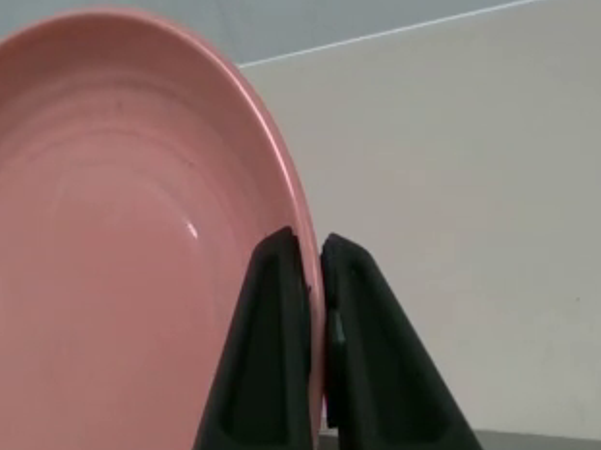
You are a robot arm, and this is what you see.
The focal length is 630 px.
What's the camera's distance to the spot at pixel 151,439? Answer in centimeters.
14.1 centimeters
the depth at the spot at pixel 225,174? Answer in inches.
5.6 inches
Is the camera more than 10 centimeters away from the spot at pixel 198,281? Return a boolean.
true
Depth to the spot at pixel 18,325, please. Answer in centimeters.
16.5 centimeters
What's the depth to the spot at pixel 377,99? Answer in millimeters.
673 millimeters
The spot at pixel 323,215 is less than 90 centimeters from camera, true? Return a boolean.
true
